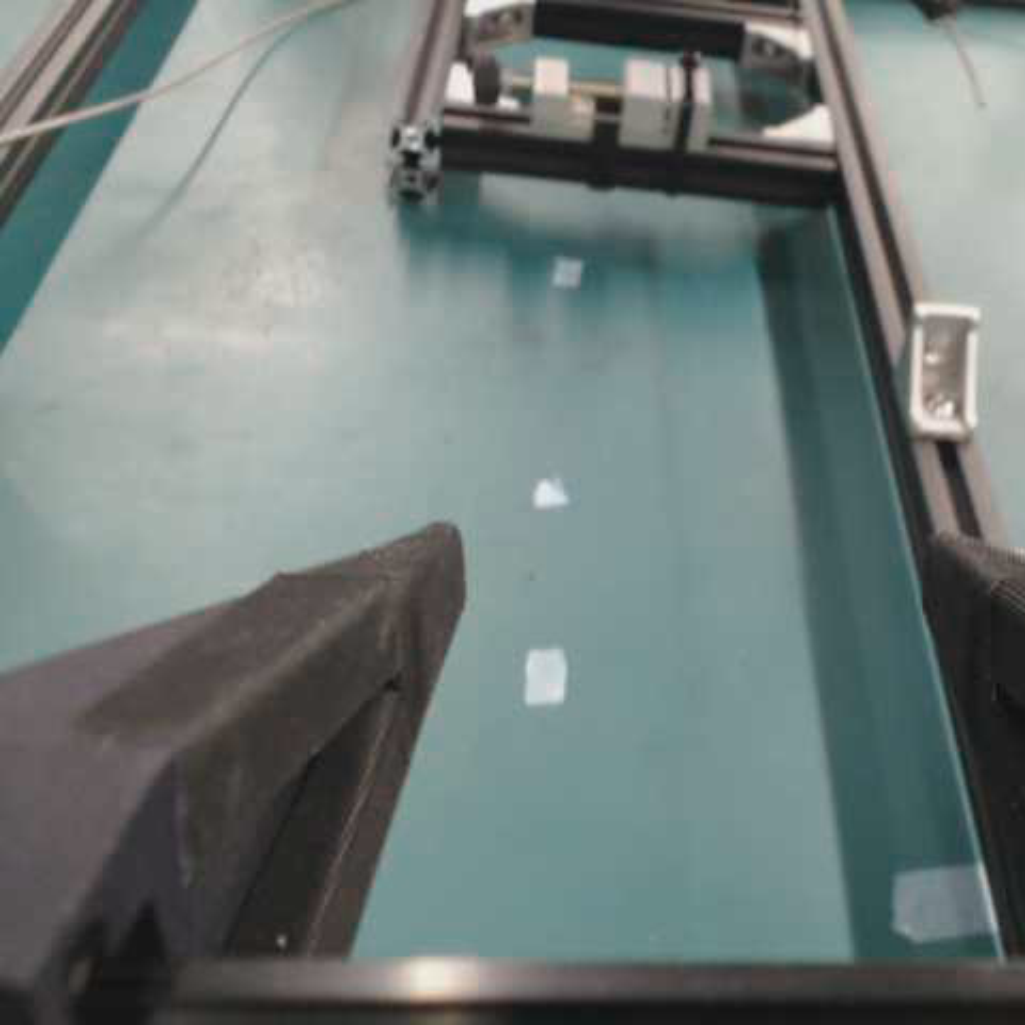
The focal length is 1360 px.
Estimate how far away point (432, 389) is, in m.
0.438
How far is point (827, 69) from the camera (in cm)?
57.7
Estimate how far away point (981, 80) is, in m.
0.682
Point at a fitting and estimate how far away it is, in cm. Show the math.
Location: (944, 370)
Opposite edges: (941, 440), (944, 304)
Size in the image = sqrt((944 - 941)^2 + (440 - 304)^2) = 136 px
Physical size ≈ 3.9 cm
Distance = focal length * physical size / size in the image = 1360 * 3.9 / 136 = 39.0 cm
